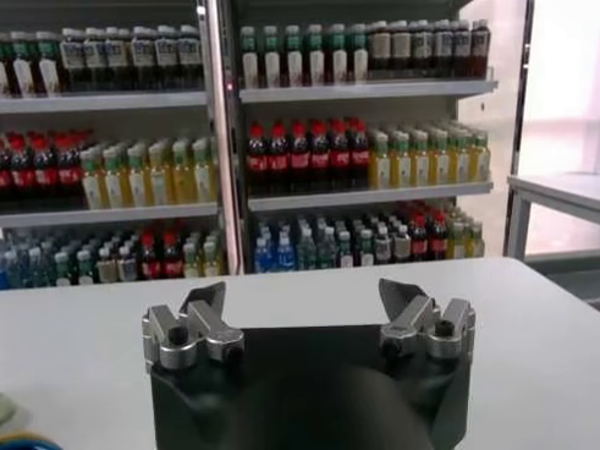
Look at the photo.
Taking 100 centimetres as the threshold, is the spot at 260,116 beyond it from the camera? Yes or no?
Yes.
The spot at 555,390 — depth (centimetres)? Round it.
33
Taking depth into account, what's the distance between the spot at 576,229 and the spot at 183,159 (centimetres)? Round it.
221
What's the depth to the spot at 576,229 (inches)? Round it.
90
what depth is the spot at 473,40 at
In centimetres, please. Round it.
135
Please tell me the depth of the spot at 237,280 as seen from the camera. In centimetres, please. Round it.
57
